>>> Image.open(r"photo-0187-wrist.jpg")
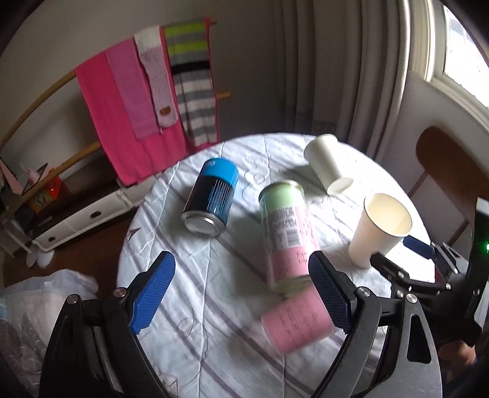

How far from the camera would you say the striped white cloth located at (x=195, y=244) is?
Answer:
The striped white cloth located at (x=195, y=244) sits about 267 mm away.
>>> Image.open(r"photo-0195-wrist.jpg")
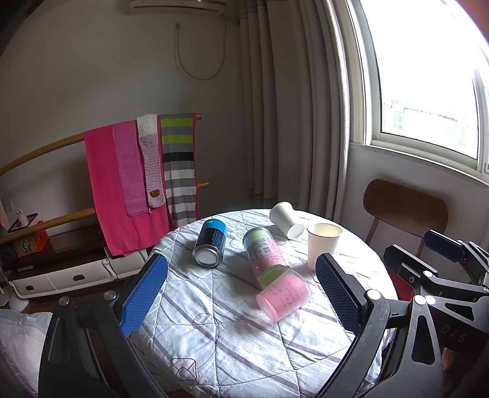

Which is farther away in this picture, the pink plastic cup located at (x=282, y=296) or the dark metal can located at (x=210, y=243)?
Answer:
I'd go with the dark metal can.
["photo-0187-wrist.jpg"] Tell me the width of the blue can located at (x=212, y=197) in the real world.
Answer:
Close to 61 mm.
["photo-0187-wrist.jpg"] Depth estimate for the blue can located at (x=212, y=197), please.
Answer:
250 mm or so.
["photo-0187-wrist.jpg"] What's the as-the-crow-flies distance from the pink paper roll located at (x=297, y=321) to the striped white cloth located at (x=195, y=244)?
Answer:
approx 178 mm
